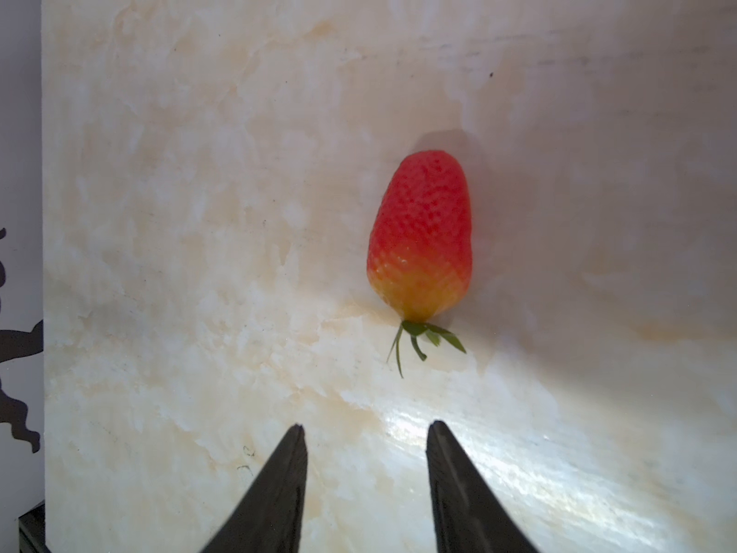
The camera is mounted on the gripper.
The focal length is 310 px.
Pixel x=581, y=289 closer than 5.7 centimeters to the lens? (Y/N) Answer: N.
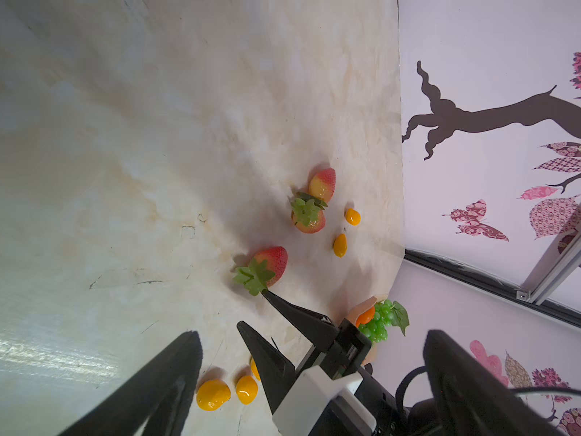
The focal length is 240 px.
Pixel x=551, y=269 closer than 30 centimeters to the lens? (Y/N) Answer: N.
